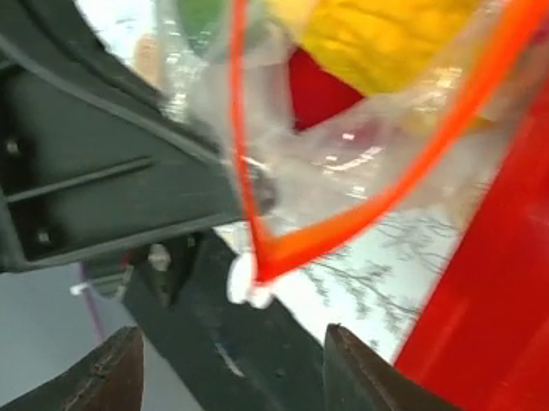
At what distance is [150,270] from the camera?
1.469ft

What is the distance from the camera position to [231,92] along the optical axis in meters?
0.167

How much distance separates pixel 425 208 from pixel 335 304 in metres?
0.076

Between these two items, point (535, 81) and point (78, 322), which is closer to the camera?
point (535, 81)

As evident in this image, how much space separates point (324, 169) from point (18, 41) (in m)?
0.093

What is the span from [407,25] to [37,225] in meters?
0.125

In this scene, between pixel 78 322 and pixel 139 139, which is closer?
pixel 139 139

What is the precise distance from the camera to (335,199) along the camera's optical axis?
0.167 metres

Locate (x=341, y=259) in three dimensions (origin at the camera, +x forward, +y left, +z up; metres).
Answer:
(0.324, -0.034, -0.028)

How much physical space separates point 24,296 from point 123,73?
505 mm

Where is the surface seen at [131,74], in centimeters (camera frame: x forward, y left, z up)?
(20.1, 4.6, 4.2)

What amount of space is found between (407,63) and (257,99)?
1.75 inches

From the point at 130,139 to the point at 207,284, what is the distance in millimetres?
237

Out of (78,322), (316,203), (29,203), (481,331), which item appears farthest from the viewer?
(78,322)

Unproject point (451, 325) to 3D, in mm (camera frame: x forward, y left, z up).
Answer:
(195, -56, -38)

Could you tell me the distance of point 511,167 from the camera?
17.8 centimetres

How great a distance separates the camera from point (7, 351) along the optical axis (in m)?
0.693

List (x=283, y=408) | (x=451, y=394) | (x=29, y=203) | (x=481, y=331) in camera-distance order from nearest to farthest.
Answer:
(x=29, y=203)
(x=481, y=331)
(x=451, y=394)
(x=283, y=408)

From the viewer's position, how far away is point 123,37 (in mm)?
447

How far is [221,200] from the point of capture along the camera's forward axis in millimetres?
180

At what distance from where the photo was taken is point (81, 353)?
55.5 centimetres

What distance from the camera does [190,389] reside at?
43.4 cm

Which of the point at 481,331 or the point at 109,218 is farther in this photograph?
the point at 481,331
